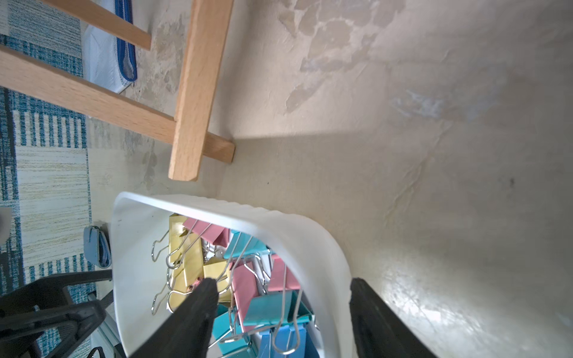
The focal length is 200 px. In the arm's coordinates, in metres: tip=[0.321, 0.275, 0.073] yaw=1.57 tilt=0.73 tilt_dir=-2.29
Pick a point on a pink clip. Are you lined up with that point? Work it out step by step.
Pink clip: at (215, 234)
Where the gripper would land if lowered vertically: (331, 252)
Error right in the image ≈ -0.097 m
Error up in the image ≈ 0.003 m
Image right, in the arm's axes = (cos(yaw), sin(yaw)) = (cos(1.57), sin(1.57)) = (0.001, 1.000)
Image up, in the arm's axes = (-sin(yaw), cos(yaw)) = (-1.000, 0.001)
Move = error right * image right + error up * image up = -0.097 * (0.001, 1.000) + 0.003 * (-1.000, 0.001) = (-0.003, -0.097) m
Goal = tip + move = (0.321, 0.275) + (-0.003, -0.097) = (0.318, 0.178) m
Length of the move = sqrt((-0.003)^2 + (-0.097)^2) = 0.097 m
Lined up (within 0.02 m)? 0.097 >= 0.02, so no
